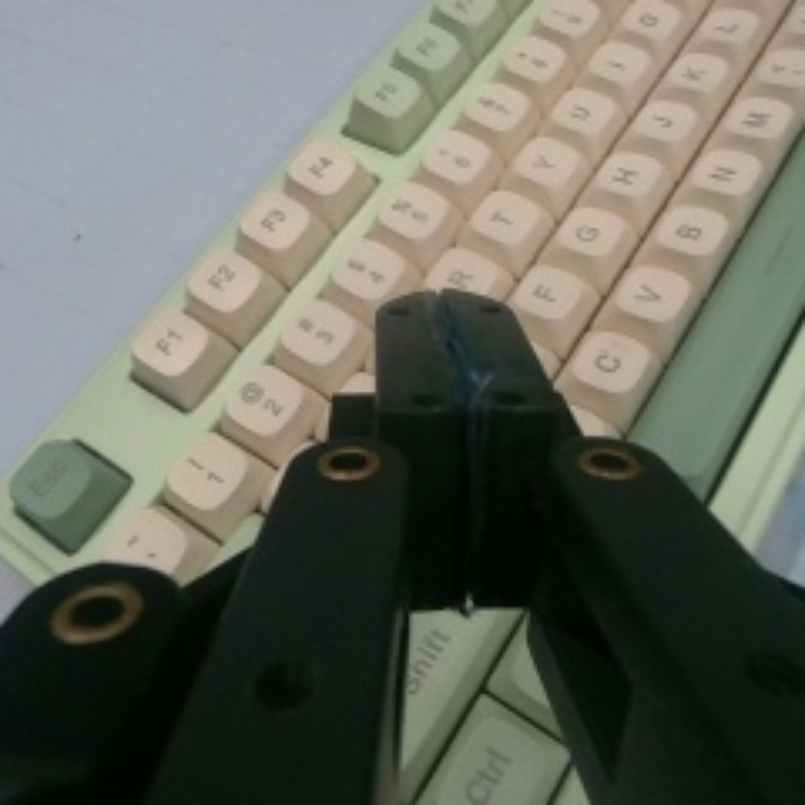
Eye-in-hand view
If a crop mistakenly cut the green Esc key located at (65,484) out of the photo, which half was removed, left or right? left
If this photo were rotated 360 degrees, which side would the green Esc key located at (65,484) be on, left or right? left
